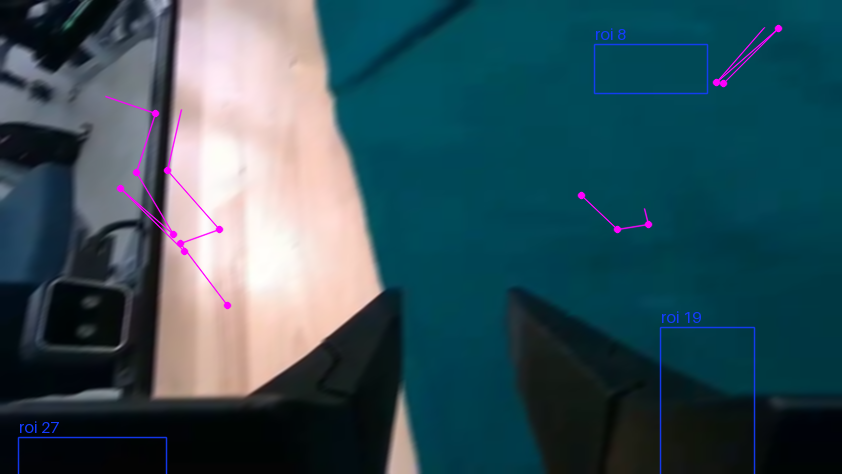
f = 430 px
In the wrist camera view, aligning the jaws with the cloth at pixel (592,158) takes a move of 2.0 inches to the right and 1.1 inches up.
